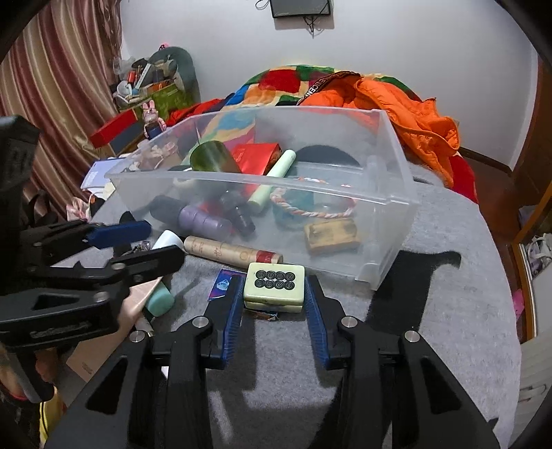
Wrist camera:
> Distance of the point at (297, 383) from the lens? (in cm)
Depth: 9.7 centimetres.
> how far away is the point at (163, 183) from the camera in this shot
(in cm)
Roughly 13.5 centimetres from the viewpoint.
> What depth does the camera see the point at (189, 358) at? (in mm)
Estimated at 58 millimetres.
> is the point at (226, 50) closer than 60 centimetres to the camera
No.
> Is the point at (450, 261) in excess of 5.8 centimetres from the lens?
Yes.
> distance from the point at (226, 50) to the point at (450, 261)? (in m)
About 1.881 metres apart.
